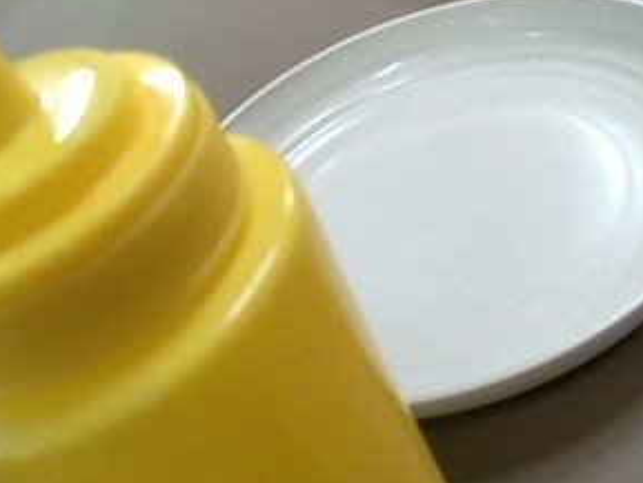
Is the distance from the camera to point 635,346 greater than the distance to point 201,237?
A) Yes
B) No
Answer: A
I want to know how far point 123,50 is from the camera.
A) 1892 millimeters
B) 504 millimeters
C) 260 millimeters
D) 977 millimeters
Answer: B
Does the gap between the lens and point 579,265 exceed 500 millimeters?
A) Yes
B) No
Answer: B
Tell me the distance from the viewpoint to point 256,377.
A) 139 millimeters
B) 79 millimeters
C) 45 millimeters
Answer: B
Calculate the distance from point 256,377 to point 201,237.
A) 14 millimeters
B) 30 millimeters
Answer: A
